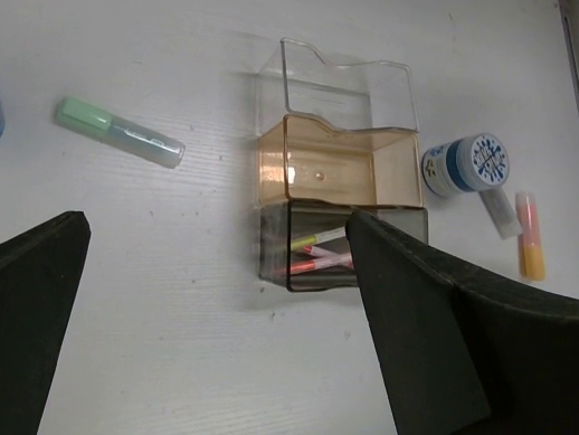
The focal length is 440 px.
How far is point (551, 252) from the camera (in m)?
0.600
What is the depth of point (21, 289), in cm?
10.4
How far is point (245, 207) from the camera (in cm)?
43.7
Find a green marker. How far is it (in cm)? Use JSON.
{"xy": [121, 132], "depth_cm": 39.1}
